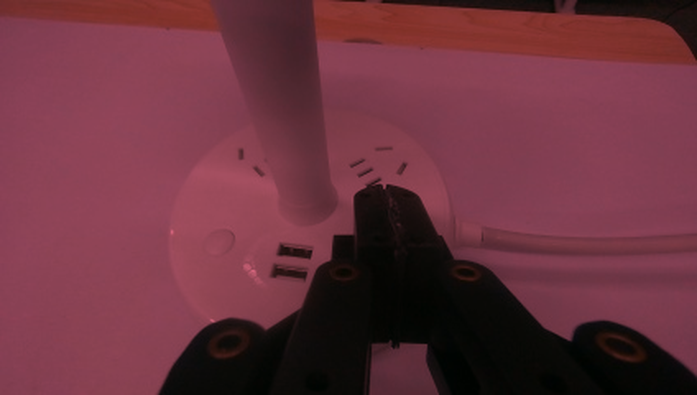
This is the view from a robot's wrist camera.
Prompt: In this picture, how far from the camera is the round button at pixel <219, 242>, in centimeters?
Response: 13.9cm

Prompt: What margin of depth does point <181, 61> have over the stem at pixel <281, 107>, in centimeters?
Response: 16.2cm

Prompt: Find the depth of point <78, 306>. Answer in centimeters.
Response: 15.6cm

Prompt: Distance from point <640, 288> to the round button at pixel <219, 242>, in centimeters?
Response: 17.5cm

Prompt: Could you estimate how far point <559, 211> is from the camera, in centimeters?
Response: 17.6cm

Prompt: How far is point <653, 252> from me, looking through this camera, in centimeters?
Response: 15.1cm

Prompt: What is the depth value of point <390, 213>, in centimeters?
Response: 9.2cm

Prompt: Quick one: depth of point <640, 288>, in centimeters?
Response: 15.0cm

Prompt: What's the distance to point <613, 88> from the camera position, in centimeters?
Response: 22.4cm

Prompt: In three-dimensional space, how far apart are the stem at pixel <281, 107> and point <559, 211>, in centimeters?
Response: 14.9cm

